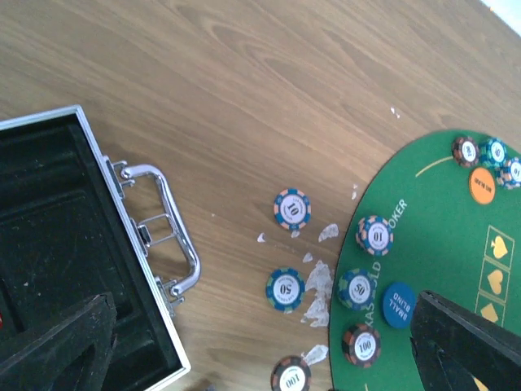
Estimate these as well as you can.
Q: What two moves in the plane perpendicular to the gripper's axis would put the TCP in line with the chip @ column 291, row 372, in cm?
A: right: 2.9 centimetres, down: 19.5 centimetres
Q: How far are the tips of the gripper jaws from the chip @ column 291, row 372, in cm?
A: 23.2 centimetres
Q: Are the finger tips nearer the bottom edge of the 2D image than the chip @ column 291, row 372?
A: no
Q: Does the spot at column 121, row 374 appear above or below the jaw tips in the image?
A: below
